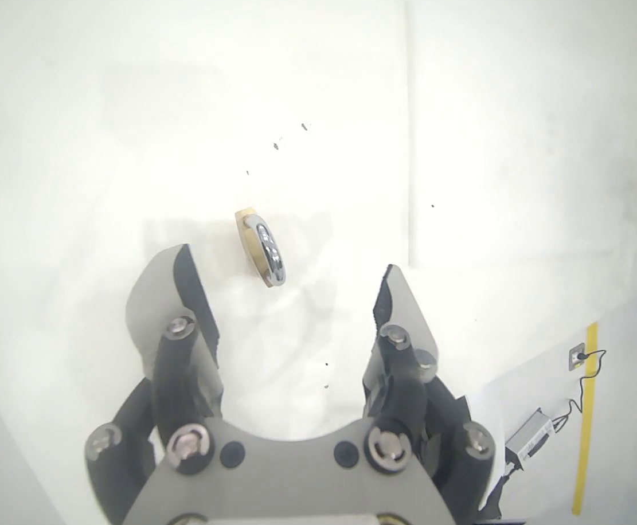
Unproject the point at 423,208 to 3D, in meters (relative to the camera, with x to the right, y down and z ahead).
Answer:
(0.082, -0.042, 0.220)

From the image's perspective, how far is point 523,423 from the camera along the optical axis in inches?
51.78

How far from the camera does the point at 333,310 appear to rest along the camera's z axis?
20.7cm

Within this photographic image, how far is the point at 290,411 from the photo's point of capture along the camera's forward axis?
206 mm

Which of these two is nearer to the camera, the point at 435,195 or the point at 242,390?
the point at 242,390

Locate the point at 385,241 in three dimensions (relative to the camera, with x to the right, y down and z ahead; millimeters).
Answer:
(50, -16, 213)

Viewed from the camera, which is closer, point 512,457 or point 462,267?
point 462,267

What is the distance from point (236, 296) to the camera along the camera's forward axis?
182mm

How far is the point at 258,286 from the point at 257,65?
0.467 feet

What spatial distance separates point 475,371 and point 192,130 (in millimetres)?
313

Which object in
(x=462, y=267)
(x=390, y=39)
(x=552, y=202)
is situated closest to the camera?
(x=390, y=39)

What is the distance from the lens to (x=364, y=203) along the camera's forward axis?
0.20 m

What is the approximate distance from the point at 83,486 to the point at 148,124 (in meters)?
0.25

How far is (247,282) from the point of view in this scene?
0.18 metres

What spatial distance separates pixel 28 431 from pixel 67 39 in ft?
0.80

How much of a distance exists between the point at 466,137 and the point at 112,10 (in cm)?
25.7

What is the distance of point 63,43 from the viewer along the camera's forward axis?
132 millimetres

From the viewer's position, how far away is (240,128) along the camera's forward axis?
0.17m

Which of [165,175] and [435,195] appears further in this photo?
[435,195]

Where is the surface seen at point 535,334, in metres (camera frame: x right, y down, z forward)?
(0.228, 0.075, 0.293)

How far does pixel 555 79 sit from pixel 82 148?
0.39 m

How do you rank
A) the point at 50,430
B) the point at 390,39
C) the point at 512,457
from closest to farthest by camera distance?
the point at 50,430 < the point at 390,39 < the point at 512,457

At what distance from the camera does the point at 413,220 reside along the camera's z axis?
0.22m
